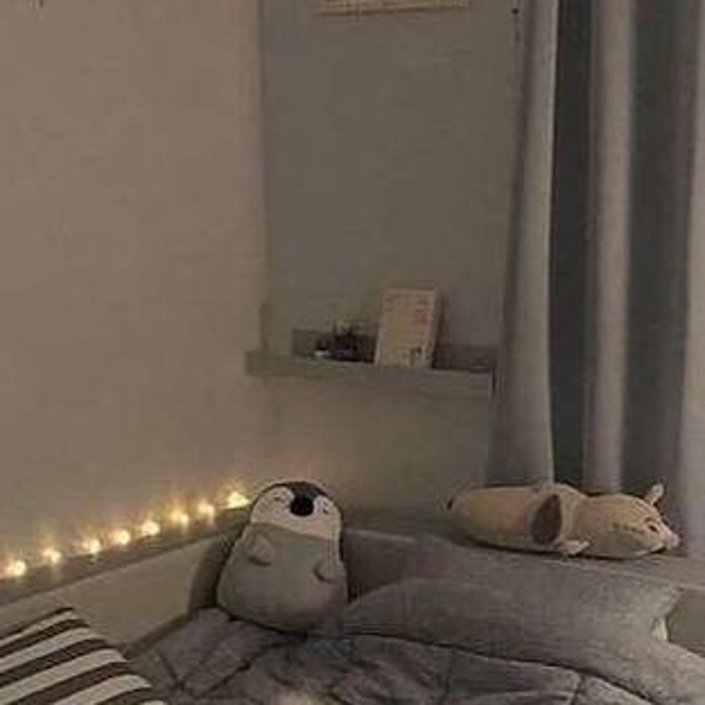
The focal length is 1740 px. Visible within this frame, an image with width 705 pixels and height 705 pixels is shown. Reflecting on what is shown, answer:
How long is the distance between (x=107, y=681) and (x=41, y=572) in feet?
1.28

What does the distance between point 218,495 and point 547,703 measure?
118 cm

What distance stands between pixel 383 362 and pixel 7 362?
0.86m

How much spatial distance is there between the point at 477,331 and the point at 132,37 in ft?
3.13

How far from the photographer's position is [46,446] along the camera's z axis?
11.6ft

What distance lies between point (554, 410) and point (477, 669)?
0.73 meters

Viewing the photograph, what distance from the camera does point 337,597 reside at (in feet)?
11.9

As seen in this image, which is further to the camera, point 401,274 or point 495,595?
point 401,274

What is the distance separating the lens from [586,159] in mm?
3611

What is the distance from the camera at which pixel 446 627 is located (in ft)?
10.6

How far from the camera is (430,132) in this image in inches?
150

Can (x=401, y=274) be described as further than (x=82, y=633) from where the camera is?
Yes

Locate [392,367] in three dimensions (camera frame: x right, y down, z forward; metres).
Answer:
(0.09, 0.03, 3.83)

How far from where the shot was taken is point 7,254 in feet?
11.3

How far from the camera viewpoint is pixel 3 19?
3.39 m

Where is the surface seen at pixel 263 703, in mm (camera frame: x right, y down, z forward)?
(-169, 662, 3235)

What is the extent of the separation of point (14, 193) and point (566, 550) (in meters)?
1.29

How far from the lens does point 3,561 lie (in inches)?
135

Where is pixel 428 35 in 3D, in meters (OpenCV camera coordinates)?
(0.16, -0.67, 3.80)

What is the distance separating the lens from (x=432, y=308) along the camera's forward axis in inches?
150
